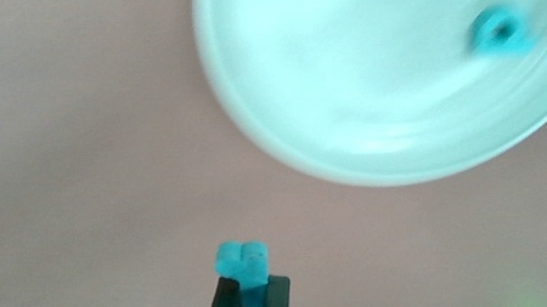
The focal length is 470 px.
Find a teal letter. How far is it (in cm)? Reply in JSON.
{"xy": [241, 265], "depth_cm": 14.9}
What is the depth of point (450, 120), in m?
0.261
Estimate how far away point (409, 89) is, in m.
0.254
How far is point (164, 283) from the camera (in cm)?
35.6
